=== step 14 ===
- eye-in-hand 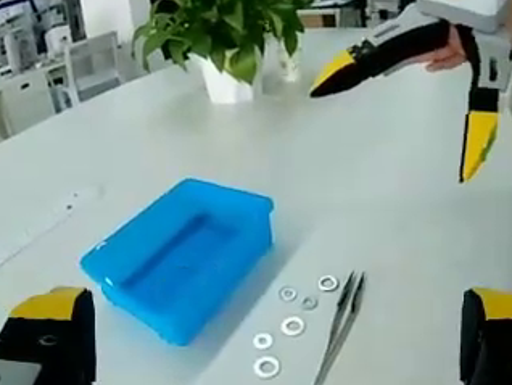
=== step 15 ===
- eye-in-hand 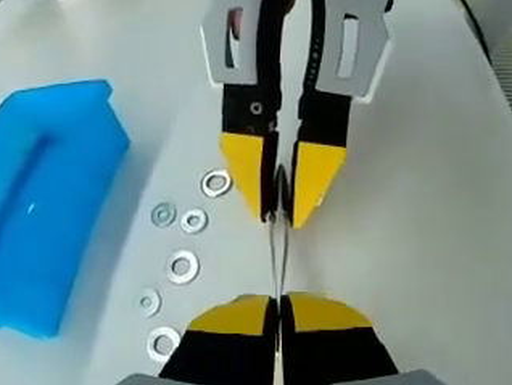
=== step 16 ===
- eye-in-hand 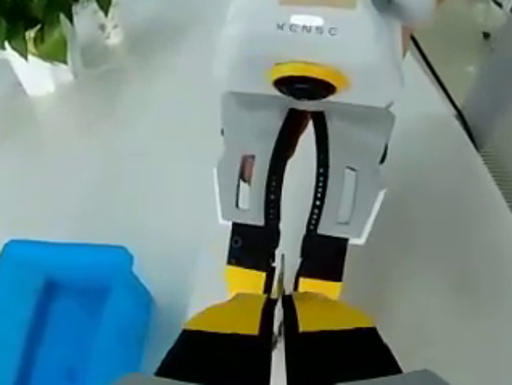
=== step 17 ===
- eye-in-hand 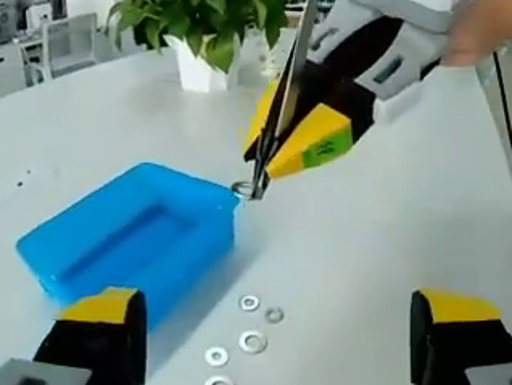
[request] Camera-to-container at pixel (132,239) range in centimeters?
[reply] approx. 31.2 cm
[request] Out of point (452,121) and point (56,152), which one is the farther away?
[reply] point (452,121)
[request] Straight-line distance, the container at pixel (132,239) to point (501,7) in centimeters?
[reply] approx. 37.5 cm
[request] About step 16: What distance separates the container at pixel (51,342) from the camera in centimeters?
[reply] approx. 20.4 cm
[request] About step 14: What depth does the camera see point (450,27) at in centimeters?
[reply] approx. 22.3 cm
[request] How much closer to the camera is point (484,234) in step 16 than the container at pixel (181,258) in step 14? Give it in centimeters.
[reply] 13.7 cm
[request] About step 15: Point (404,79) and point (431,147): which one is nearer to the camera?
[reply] point (431,147)
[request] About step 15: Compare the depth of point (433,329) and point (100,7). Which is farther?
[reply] point (100,7)
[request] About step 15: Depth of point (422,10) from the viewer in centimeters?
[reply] approx. 27.6 cm
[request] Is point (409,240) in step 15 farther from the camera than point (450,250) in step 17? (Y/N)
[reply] N
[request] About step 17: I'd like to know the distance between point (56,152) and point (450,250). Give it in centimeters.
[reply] approx. 54.4 cm
